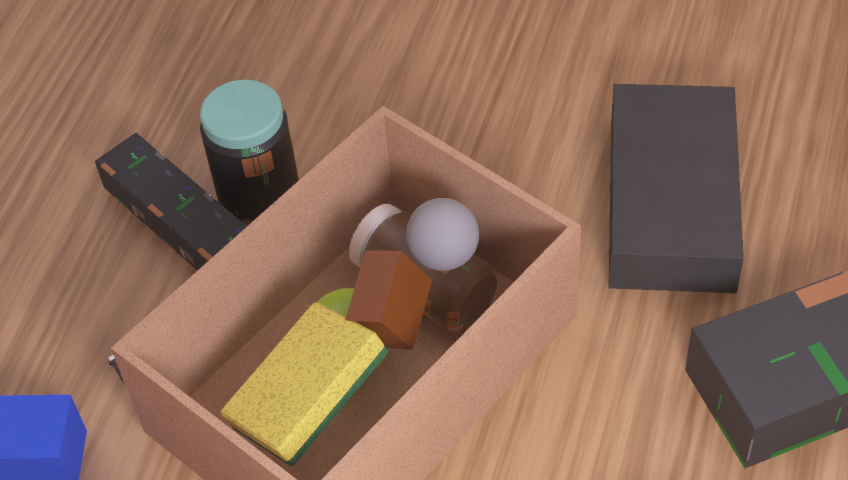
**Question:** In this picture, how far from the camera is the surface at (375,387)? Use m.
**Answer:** 1.21

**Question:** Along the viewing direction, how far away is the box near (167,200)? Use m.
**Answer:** 1.29

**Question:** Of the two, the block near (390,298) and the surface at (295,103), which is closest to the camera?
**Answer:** block near (390,298)

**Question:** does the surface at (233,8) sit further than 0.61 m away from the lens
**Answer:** yes

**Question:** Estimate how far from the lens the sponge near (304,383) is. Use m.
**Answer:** 1.10

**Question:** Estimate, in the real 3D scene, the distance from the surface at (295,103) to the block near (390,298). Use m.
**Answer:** 0.35

